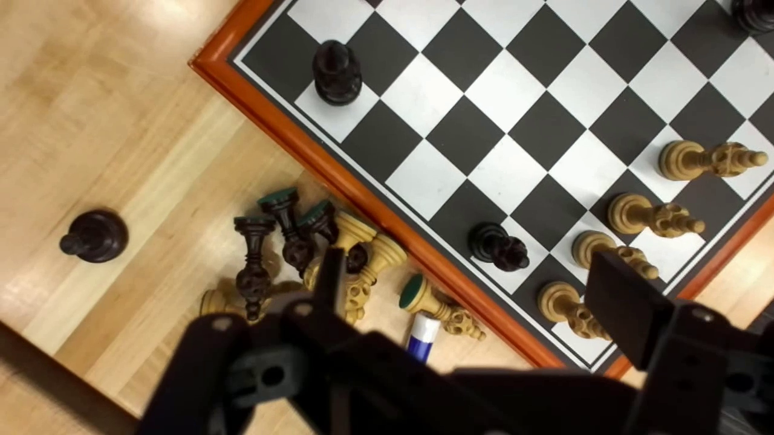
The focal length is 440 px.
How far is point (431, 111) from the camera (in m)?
0.293
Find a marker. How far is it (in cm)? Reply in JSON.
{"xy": [421, 339], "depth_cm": 31.1}
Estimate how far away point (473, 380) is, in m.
0.090
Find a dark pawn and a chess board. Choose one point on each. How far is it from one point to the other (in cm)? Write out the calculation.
Dark pawn: at (100, 235), depth ≈ 29.3 cm
Chess board: at (504, 163), depth ≈ 29.9 cm
Difference in the image plane ≈ 27.3 cm
Depth difference = 29.9 - 29.3 = 0.6 cm
Total distance = √(difference in the image plane² + depth difference²) = √(27.3² + 0.6²) = 27.3 cm
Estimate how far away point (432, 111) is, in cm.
29.3
